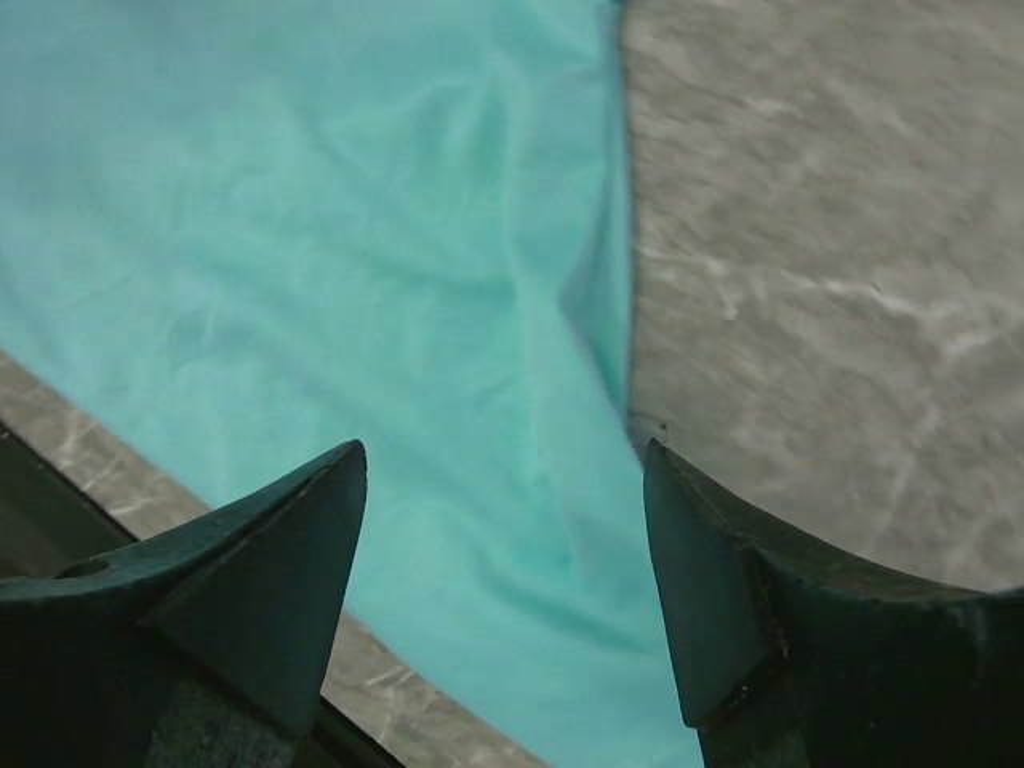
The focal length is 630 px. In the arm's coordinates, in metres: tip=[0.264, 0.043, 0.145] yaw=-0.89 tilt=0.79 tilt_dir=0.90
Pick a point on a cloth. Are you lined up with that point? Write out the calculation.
Cloth: pixel (304, 224)
Going straight down, the gripper lands at: (579, 391)
Gap right in the image: about -0.132 m
Gap up in the image: about 0.076 m
Image right, in the arm's axes = (cos(yaw), sin(yaw)) = (cos(-0.89), sin(-0.89)) = (0.629, -0.777)
Image up, in the arm's axes = (-sin(yaw), cos(yaw)) = (0.777, 0.629)
Move = gap right * image right + gap up * image up = -0.132 * (0.629, -0.777) + 0.076 * (0.777, 0.629) = (-0.024, 0.150) m
Goal = tip + move = (0.264, 0.043) + (-0.024, 0.150) = (0.240, 0.193) m
Length of the move = sqrt((-0.024)^2 + 0.150^2) = 0.152 m
Lined up (within 0.02 m)? 0.152 >= 0.02, so no
